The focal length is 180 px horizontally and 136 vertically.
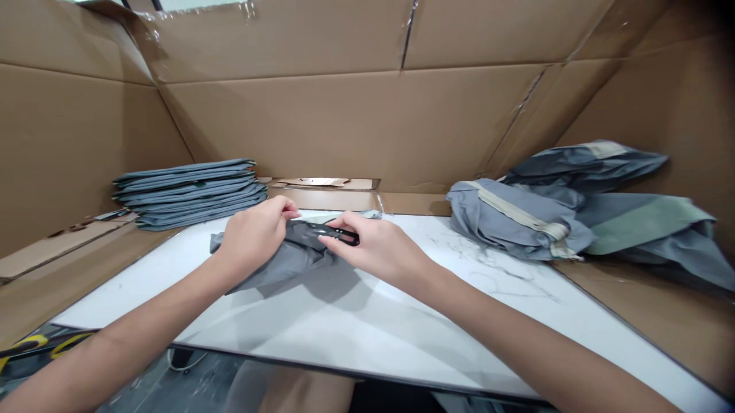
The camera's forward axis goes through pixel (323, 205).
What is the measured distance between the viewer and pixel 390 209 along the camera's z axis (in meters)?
0.553

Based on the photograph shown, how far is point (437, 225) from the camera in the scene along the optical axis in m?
0.465

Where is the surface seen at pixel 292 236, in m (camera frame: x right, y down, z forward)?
(-0.044, 0.059, 0.256)

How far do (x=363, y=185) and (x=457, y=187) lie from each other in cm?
31.8

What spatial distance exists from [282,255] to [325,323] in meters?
0.142

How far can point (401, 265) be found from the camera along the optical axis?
0.162 m

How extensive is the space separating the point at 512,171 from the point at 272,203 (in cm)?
65.1

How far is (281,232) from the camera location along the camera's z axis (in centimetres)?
21.6

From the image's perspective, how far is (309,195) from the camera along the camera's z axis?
26.54 inches

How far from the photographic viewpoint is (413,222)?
1.592 ft

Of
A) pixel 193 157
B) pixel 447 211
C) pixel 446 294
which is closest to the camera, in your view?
pixel 446 294

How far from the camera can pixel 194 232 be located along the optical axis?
46.0 cm

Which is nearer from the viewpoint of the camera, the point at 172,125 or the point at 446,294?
the point at 446,294

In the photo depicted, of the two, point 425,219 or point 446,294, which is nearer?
point 446,294

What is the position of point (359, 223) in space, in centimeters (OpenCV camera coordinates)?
(3.7, 2.5, 18.5)

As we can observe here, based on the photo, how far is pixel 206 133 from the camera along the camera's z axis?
62.9 cm

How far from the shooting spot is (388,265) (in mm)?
164

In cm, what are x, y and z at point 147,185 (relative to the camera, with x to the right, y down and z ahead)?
(-44.1, -6.5, 45.0)

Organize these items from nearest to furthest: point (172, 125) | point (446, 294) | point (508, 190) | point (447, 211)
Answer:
point (446, 294) → point (508, 190) → point (447, 211) → point (172, 125)

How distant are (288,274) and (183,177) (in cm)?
46.6

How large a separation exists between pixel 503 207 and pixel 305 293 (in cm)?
49.4

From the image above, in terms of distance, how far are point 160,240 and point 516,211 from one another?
834 mm

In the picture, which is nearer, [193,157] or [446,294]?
[446,294]
